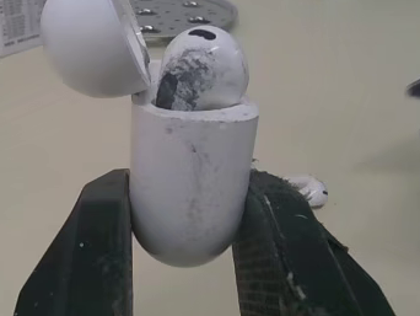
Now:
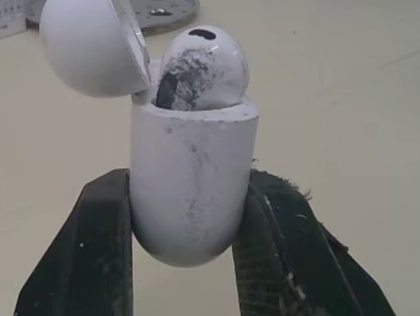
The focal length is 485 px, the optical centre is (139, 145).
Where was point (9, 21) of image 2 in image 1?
hidden
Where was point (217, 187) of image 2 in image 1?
moved
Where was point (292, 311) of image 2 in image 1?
on the gripper
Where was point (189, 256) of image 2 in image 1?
on the gripper
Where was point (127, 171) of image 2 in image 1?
on the gripper
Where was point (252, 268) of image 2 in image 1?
on the gripper
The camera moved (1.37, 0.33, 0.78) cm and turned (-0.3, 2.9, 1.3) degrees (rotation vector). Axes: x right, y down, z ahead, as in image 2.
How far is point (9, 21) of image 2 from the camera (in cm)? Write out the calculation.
In image 1: hidden, so can't triangulate
Depth ≈ 52.9 cm
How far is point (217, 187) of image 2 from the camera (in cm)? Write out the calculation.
In image 1: it moved, so can't triangulate
Depth ≈ 7.7 cm
